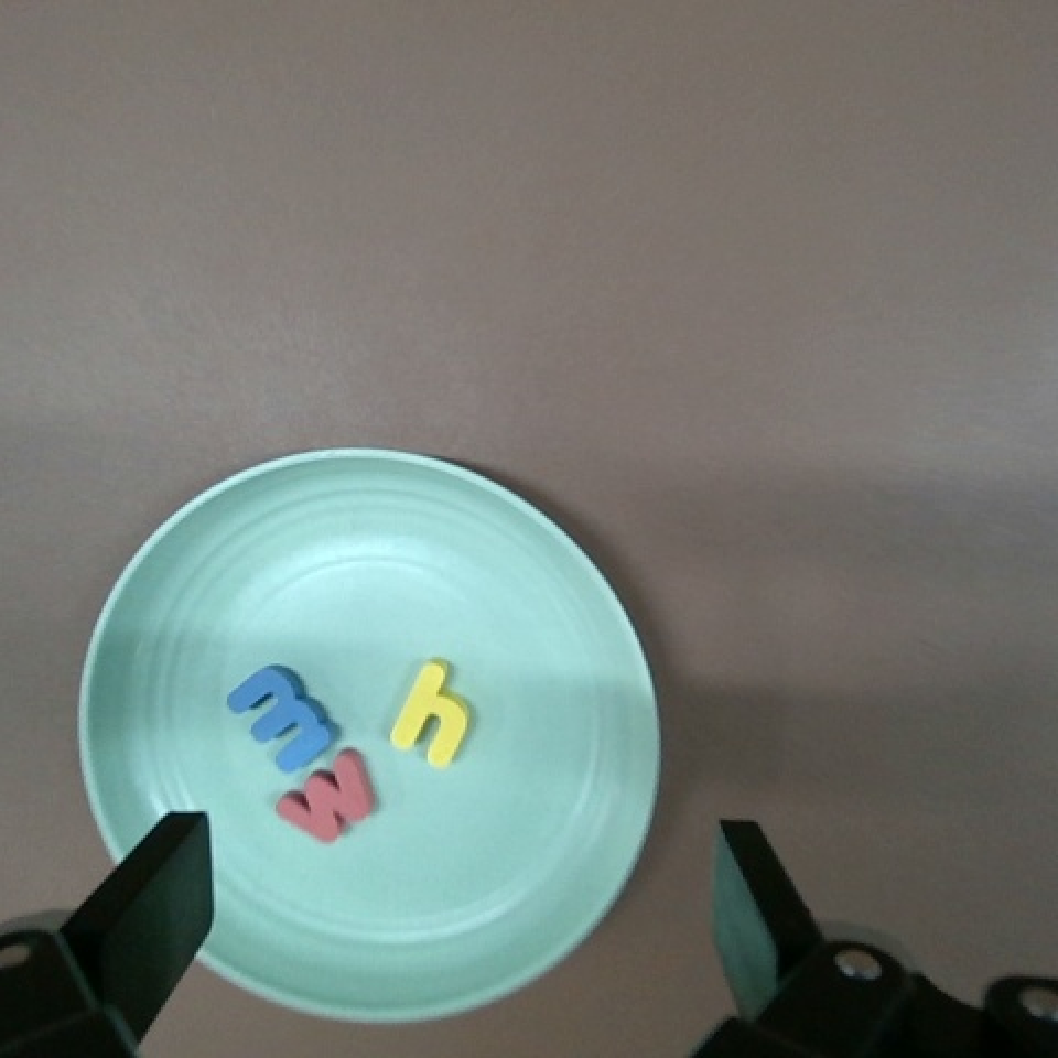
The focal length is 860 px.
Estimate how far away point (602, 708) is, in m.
0.294
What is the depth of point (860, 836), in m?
0.306
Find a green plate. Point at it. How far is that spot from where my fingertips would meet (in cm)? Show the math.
Where the fingertips would meet: at (464, 861), depth ~ 16.4 cm
Green plate: at (347, 567), depth ~ 30.4 cm
Ahead = object depth - fingertip depth = 30.4 - 16.4 = 14.0 cm
Right of the fingertips ~ -5.0 cm
Down from the fingertips ~ -5.2 cm
Total distance = sqrt(ahead**2 + right**2 + down**2) = sqrt(14.0**2 + (-5.0)**2 + (-5.2)**2) = 15.7 cm
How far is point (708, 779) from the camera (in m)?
0.308
